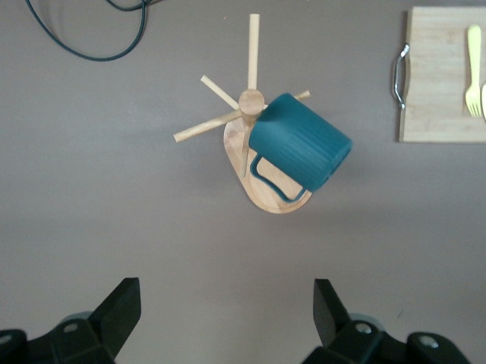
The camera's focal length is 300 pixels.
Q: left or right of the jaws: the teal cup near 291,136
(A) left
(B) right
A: B
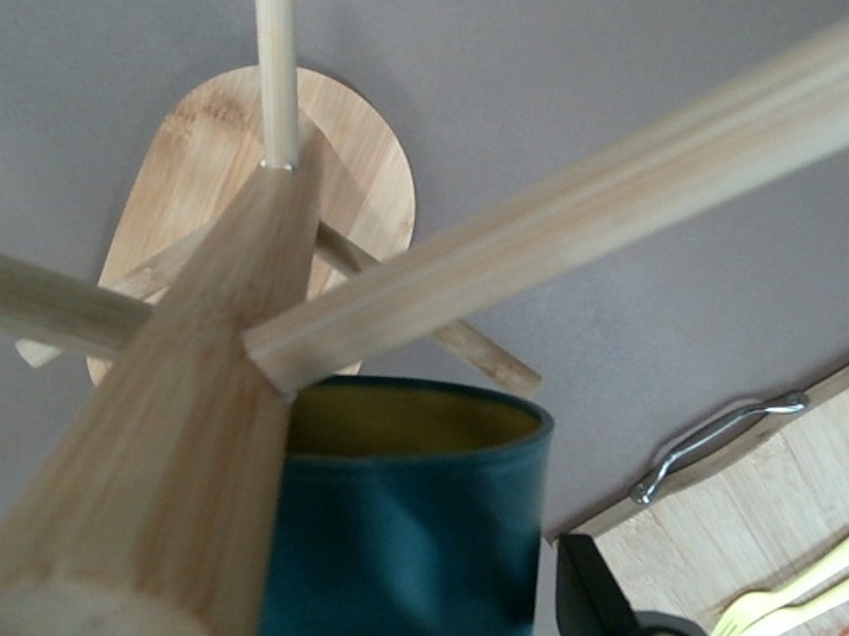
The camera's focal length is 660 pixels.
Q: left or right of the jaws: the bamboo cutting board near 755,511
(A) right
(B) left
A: A
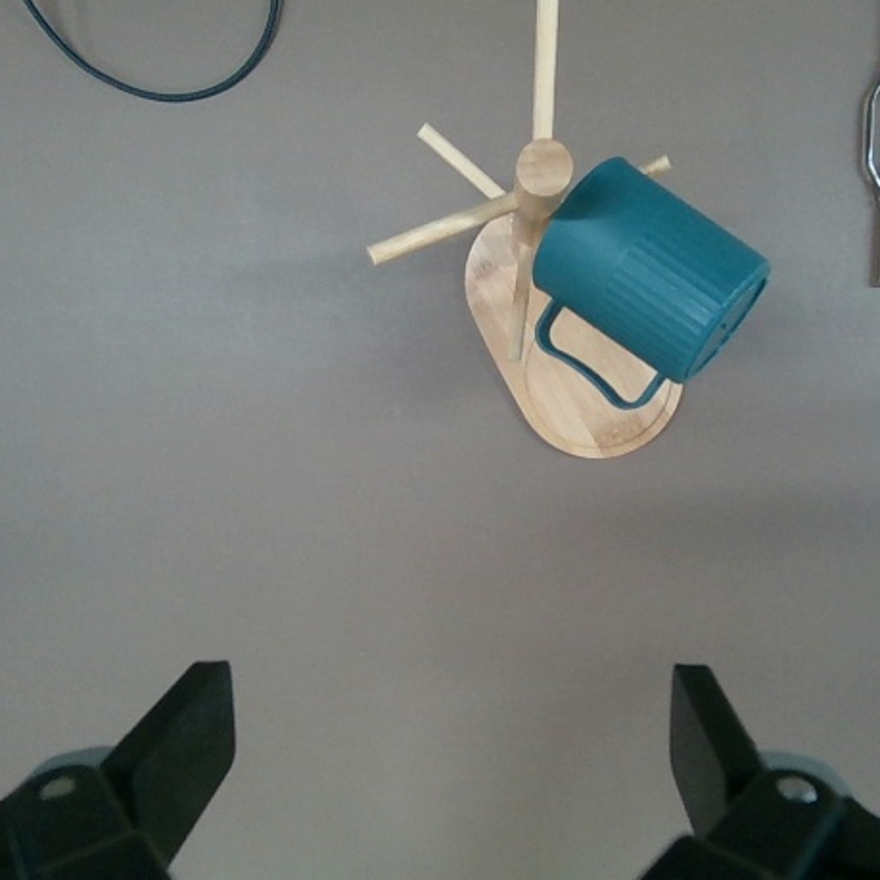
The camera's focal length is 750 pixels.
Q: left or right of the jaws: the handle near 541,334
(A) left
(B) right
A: B
